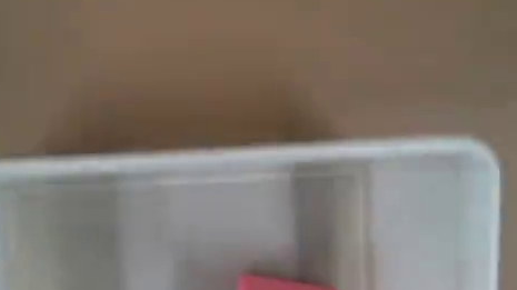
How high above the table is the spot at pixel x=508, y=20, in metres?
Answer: About 0.000 meters.
